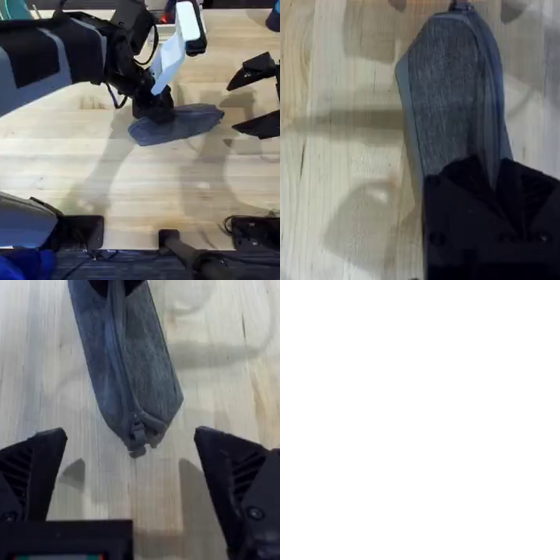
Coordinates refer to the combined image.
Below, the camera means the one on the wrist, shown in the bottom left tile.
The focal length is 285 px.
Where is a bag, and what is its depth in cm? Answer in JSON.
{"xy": [129, 366], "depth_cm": 23.1}
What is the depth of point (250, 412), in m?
0.304
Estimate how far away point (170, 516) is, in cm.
27.7
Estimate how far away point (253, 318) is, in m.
0.331
